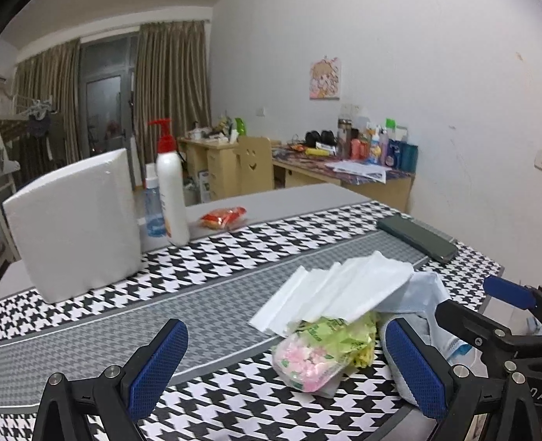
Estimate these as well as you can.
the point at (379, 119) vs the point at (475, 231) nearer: the point at (475, 231)
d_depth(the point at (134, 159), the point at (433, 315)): 3030 millimeters
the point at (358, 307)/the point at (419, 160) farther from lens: the point at (419, 160)
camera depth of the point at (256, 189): 1308 millimeters
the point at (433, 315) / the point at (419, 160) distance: 1092 millimeters
